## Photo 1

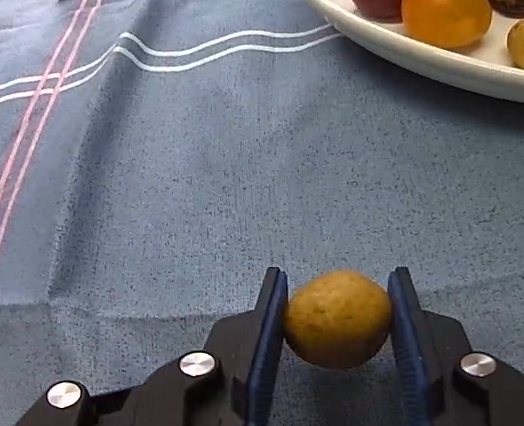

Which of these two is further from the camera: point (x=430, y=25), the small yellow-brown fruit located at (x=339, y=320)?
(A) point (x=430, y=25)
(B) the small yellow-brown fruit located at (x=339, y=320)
(A) point (x=430, y=25)
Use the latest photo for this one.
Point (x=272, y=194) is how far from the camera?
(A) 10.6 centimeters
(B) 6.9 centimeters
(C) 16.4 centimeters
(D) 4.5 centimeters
(C) 16.4 centimeters
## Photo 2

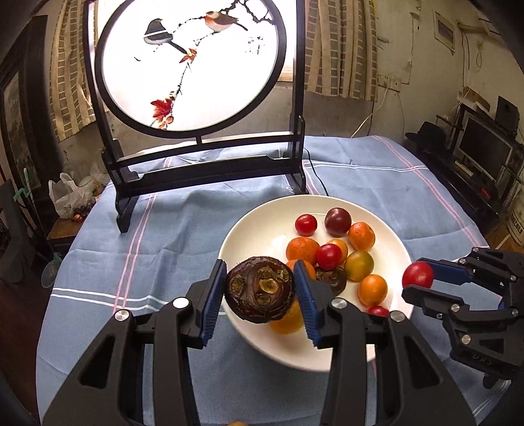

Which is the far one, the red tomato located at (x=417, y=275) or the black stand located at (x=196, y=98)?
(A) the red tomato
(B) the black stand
(B) the black stand
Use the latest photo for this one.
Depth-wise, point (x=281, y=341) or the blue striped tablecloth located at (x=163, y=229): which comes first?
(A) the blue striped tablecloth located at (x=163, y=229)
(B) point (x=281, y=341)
(B) point (x=281, y=341)
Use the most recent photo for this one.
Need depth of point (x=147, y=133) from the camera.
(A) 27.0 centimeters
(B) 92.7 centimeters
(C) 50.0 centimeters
(A) 27.0 centimeters
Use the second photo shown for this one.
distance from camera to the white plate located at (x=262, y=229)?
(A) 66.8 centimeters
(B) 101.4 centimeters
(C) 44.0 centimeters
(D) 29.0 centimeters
(D) 29.0 centimeters
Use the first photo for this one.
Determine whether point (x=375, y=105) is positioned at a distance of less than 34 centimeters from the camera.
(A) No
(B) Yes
(B) Yes
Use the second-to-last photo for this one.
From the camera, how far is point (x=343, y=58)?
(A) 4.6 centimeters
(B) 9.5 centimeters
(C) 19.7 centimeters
(C) 19.7 centimeters
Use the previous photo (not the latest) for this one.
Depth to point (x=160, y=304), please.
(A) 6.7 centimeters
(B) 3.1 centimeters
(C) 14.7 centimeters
(C) 14.7 centimeters
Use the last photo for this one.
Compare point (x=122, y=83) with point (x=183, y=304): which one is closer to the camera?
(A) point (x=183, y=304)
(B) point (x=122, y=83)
(A) point (x=183, y=304)
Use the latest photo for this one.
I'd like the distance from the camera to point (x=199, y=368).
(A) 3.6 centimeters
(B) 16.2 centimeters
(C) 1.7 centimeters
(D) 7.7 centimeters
(B) 16.2 centimeters
